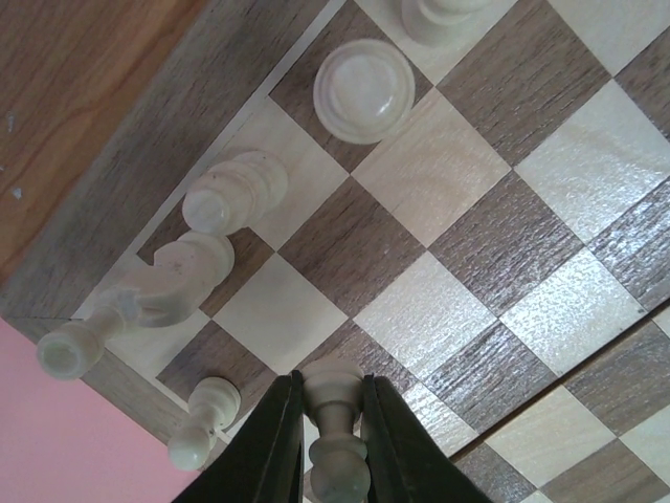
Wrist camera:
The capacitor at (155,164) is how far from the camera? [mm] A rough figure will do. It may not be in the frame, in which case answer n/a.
n/a
Find the lightly sheened wood-grain board. Give the pixel, then the depth in mm. It may not be in the frame, in which case answer n/a.
(461,242), 113 millimeters
